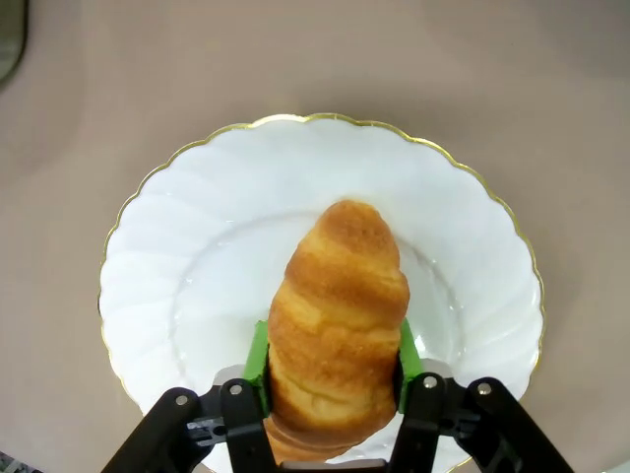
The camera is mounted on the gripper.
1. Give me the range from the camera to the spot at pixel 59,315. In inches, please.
Depth: 7.3 in.
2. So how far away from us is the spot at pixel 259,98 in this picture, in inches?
I'd estimate 5.4 in.
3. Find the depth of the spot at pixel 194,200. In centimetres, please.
It's about 14.0 cm away.
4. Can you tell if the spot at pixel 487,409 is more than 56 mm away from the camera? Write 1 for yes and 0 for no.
1
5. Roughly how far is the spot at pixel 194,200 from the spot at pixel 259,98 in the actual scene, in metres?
Around 0.050 m.
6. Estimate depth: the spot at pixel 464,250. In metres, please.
The spot at pixel 464,250 sits about 0.134 m away.
